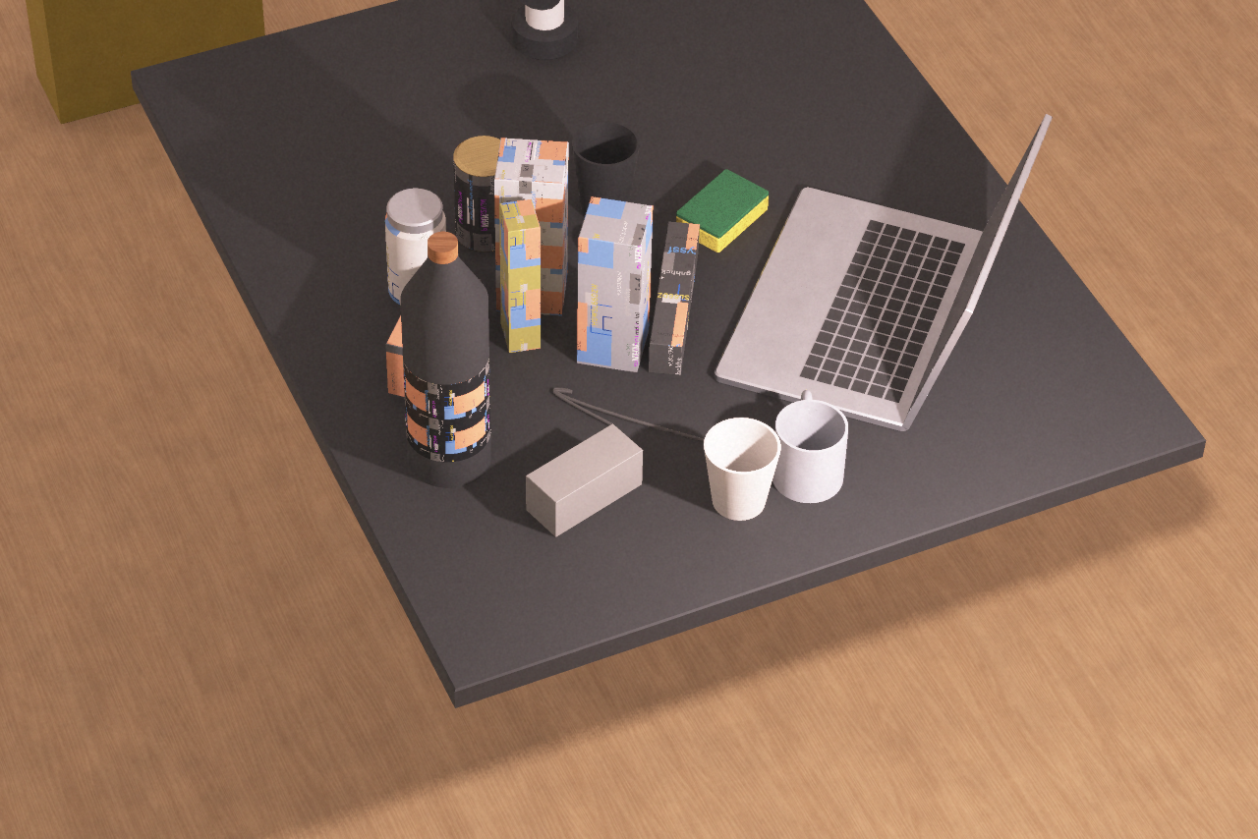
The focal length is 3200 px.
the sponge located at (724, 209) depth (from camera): 12 feet
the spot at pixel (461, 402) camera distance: 11 feet
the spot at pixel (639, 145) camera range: 12 feet
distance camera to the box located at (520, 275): 11 feet
